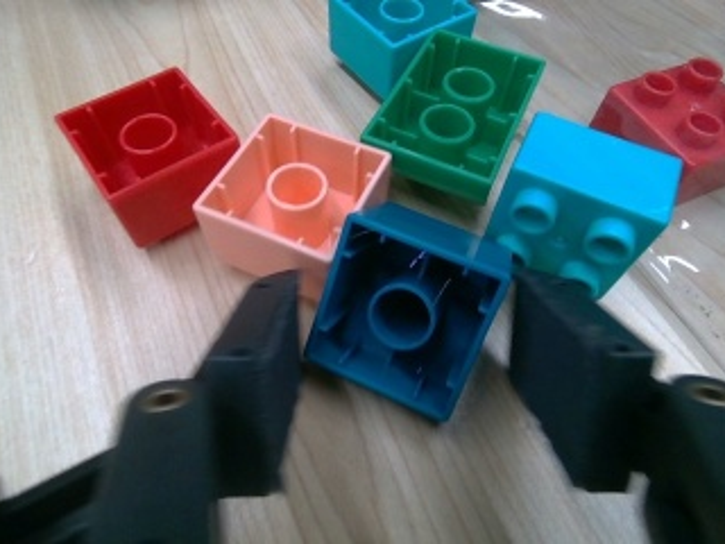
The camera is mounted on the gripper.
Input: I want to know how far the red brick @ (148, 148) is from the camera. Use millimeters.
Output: 121
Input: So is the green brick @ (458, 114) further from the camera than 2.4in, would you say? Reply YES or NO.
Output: YES
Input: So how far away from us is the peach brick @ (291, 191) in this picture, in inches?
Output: 4.4
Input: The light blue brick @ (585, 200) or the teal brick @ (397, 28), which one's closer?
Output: light blue brick
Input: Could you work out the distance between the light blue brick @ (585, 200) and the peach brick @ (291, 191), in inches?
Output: 2.4
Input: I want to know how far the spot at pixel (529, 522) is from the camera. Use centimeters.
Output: 9.4
